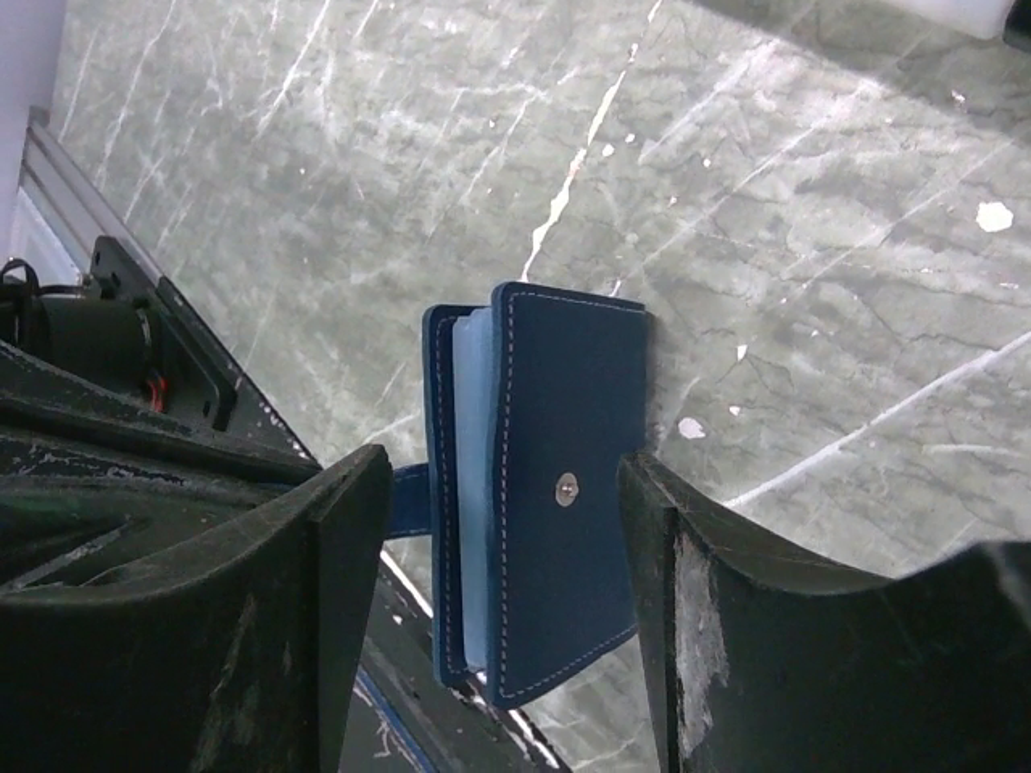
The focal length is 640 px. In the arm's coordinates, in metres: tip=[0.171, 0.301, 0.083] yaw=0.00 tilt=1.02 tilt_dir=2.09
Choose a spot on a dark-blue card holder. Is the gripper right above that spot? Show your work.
Dark-blue card holder: pixel (567, 366)
Where the gripper would land: (533, 449)
Offset right in the picture ≈ -0.001 m
Offset up in the picture ≈ 0.020 m
Picture right, in the arm's axes = (cos(yaw), sin(yaw)) = (cos(0.00), sin(0.00)) = (1.000, 0.000)
Picture up, in the arm's axes = (-sin(yaw), cos(yaw)) = (0.000, 1.000)
Move = offset right × picture right + offset up × picture up = -0.001 × (1.000, 0.000) + 0.020 × (0.000, 1.000) = (-0.001, 0.020) m
Goal = tip + move = (0.171, 0.301) + (-0.001, 0.020) = (0.170, 0.321) m
Distance to move = √((-0.001)² + 0.020²) = 0.02002 m
Lined up (within 0.02 m)? 0.02002 ≥ 0.02, so no
